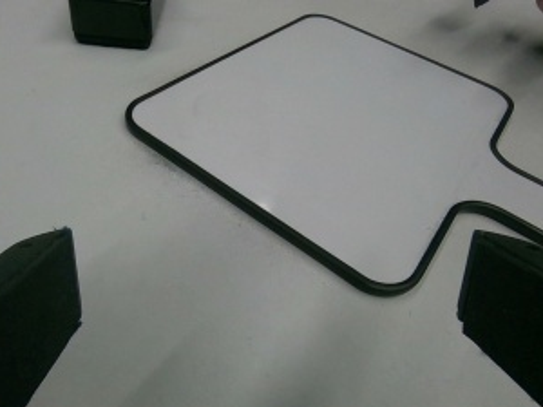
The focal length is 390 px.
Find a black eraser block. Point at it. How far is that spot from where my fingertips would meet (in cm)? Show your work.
Where the fingertips would meet: pixel (267, 243), depth ≈ 11.4 cm
Black eraser block: pixel (113, 22), depth ≈ 23.9 cm
Forward = object depth - fingertip depth = 23.9 - 11.4 = 12.5 cm
Right of the fingertips ≈ -8.3 cm
Down from the fingertips ≈ -12.7 cm
Total distance = sqrt(forward^2 + right^2 + down^2) = sqrt(12.5^2 + (-8.3)^2 + (-12.7)^2) = 19.7 cm
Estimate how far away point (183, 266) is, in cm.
15.2
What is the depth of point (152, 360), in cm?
12.8
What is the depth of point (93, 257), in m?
0.15
